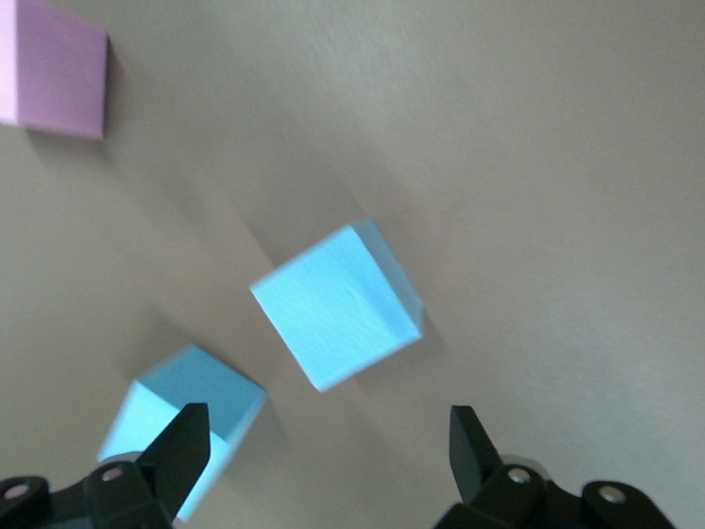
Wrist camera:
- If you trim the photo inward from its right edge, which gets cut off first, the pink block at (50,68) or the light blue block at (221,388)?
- The light blue block
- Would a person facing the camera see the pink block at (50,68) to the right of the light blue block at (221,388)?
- Yes
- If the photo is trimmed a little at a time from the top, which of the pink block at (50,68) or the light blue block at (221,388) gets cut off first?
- The pink block
